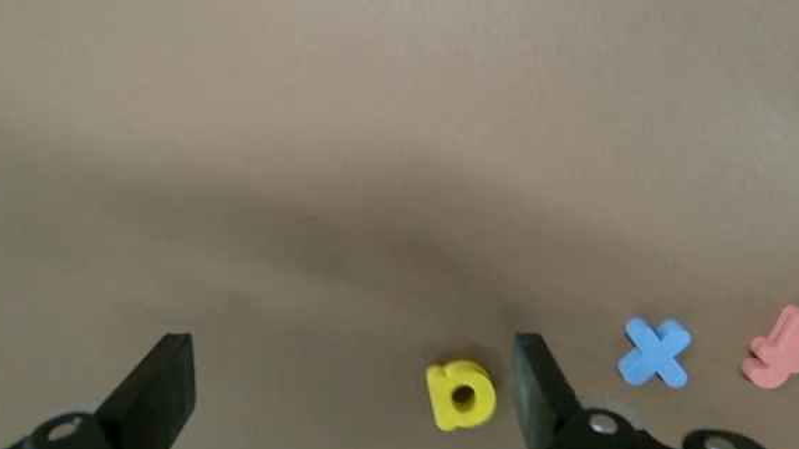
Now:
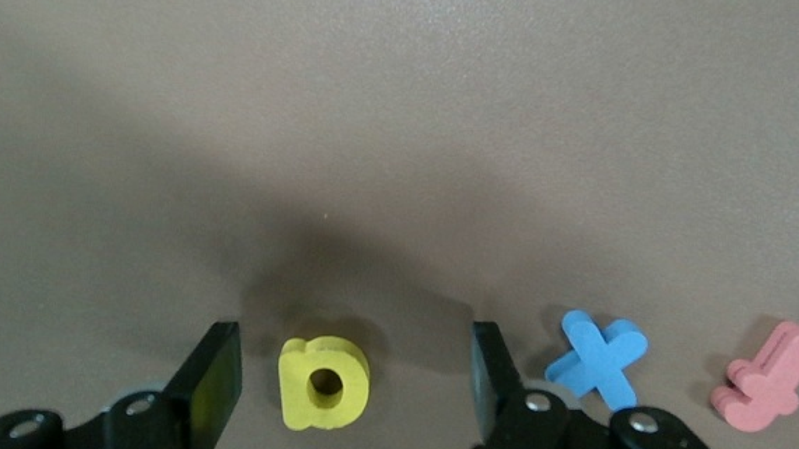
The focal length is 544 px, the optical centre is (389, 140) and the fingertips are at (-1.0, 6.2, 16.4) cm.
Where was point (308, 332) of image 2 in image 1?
[444, 358]
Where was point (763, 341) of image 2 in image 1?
[774, 322]
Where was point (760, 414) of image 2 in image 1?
[777, 375]
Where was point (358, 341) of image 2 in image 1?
[481, 361]
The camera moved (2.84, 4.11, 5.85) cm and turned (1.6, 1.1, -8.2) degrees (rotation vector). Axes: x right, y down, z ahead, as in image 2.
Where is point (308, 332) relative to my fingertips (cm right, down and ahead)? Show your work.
In image 1: (444, 358)
Lens distortion: small
Corrected for the turn = (444, 358) rotated by (-1.6, -1.1, 8.2) degrees = (401, 380)
Disparity in x = 401 − 308 = 93 px
Pixels from centre = 401 − 389 = 12 px
Depth = (focal length × move right − pixels from centre × move ahead) ÷ disparity = (544 × 2.84 − 12 × 5.85) ÷ 93 = (1544.96 − 70.2) ÷ 93 = 1474.76 ÷ 93 = 15.9 cm
Right of the camera = (x − centre x) × depth ÷ focal length = (308 − 389) × 15.9 ÷ 544 = -2.4 cm
Down from the camera = (y − centre y) × depth ÷ focal length = (332 − 140) × 15.9 ÷ 544 = 5.6 cm
From the fingertips = (right, down, depth) − fingertips = (-2.4, 5.6, 15.9) − (-1.0, 6.2, 16.4) = (-1.4, -0.6, -0.5) cm
Between the fingers? yes
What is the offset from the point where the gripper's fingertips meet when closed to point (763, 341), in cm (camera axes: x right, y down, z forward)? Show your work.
In image 1: (774, 322)
Lens distortion: small
Corrected for the turn = (774, 322) rotated by (-1.6, -1.1, 8.2) degrees = (732, 389)
Disparity in y = 389 − 341 = 48 px
Pixels from centre = 389 − 140 = 249 px
Depth = (focal length × move down − pixels from centre × move ahead) ÷ disparity = (544 × 4.11 − 249 × 5.85) ÷ 48 = (2235.84 − 1456.65) ÷ 48 = 779.19 ÷ 48 = 16.2 cm
Right of the camera ≈ 11.3 cm
Down from the camera ≈ 6.1 cm
From the fingertips = (right, down, depth) − fingertips = (11.3, 6.1, 16.2) − (-1.0, 6.2, 16.4) = (12.3, -0.1, -0.2) cm
Between the fingers? no
